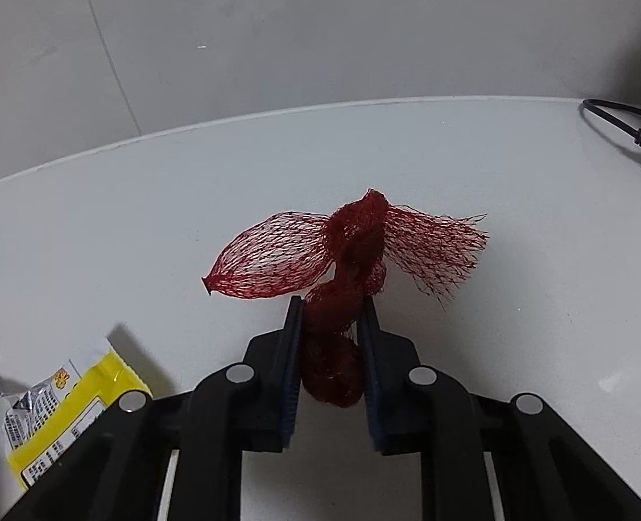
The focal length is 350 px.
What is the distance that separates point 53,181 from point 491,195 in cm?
36.4

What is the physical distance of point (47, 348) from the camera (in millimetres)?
158

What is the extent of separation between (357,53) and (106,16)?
0.195 m

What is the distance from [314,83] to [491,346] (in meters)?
0.216

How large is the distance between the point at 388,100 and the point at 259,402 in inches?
9.75

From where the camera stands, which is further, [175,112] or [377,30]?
[175,112]

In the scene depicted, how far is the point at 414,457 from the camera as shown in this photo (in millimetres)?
118

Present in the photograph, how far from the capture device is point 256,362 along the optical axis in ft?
0.296

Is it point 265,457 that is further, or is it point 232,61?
point 232,61

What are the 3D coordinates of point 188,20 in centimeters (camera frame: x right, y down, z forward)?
(-9.5, -16.4, 19.0)

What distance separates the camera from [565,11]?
6.85 inches

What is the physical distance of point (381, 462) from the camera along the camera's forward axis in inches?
4.67

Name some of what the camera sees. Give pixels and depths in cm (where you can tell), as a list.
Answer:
- white tabletop (99,250): 19.8 cm
- red mesh bag (349,261)

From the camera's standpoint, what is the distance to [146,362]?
0.499 feet

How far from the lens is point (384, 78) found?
239 millimetres

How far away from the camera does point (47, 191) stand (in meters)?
0.248

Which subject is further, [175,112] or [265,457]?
[175,112]

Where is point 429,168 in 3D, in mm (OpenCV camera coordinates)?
(68, -57, 207)
